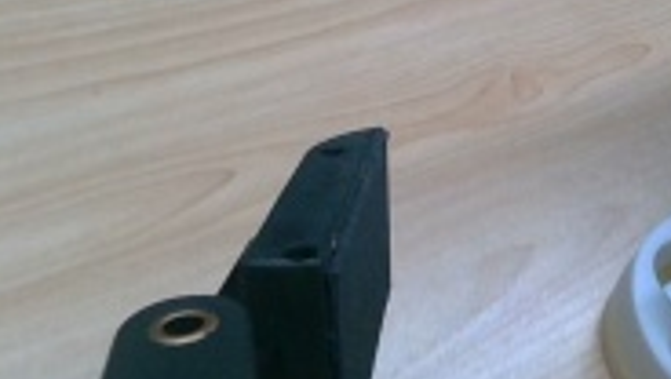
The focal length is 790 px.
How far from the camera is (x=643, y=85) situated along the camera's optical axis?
27.6 cm

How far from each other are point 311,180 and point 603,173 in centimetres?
18.1

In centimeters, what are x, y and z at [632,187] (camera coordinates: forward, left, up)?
(24.6, -9.6, 0.0)

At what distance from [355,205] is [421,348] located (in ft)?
0.44

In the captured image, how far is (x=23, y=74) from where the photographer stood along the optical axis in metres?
0.27

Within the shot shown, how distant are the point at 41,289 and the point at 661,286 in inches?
6.32

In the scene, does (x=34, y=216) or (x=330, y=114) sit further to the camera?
(x=330, y=114)

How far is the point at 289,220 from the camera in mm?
83

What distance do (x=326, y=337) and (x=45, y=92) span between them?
0.700 feet

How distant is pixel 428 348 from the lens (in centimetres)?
21.2

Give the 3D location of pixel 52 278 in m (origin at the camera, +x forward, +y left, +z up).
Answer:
(0.225, 0.073, -0.023)

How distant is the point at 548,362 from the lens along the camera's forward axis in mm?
209

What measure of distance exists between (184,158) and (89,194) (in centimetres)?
2.8

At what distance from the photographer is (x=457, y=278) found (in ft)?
0.74

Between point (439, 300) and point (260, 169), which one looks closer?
point (439, 300)

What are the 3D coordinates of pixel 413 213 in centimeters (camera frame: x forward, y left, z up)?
(23.9, -2.4, -0.7)

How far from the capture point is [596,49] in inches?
11.29

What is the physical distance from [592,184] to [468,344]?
0.07 meters

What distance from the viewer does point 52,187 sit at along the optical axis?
0.798 ft

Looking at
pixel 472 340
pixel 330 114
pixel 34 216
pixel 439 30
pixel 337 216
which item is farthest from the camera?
pixel 439 30

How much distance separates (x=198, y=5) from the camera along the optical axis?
295 mm

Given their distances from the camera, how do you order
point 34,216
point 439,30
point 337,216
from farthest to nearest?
point 439,30
point 34,216
point 337,216

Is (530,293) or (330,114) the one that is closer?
(530,293)
